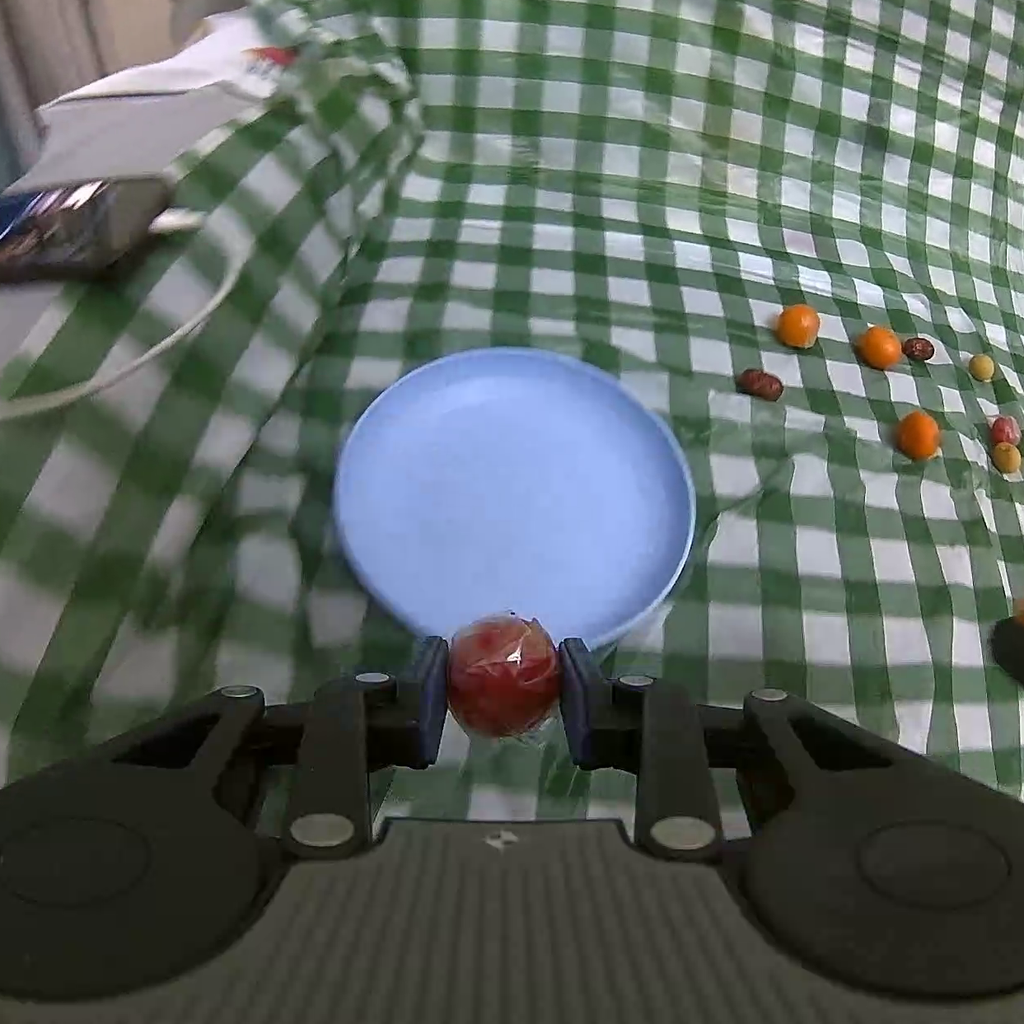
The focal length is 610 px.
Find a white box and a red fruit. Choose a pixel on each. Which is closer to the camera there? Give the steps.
White box: pixel (114, 127), depth ≈ 28.3 cm
Red fruit: pixel (502, 675), depth ≈ 12.9 cm
Compare the depths: 12.9 < 28.3
Closer: red fruit
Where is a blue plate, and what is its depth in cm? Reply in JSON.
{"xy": [509, 481], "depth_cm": 35.7}
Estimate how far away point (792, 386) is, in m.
0.43
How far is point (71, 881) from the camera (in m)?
0.04
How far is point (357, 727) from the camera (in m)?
0.08
